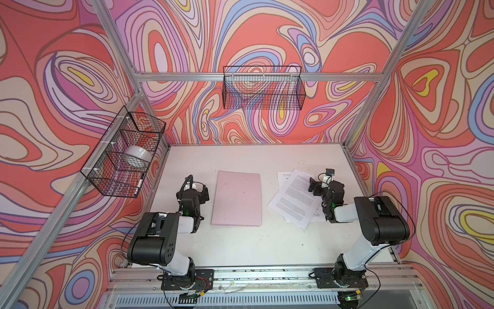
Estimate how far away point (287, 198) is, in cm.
98.0
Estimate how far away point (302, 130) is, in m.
1.21
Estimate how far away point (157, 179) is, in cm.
111.1
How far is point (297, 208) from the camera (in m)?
0.95
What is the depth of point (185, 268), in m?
0.63
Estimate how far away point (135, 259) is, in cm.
44.2
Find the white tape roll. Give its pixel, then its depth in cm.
(136, 156), 73.0 cm
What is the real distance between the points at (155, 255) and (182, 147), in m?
0.92
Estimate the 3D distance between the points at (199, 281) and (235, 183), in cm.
47.9
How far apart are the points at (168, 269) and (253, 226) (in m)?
0.43
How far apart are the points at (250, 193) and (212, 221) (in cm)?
23.8
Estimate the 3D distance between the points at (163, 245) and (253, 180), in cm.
64.9
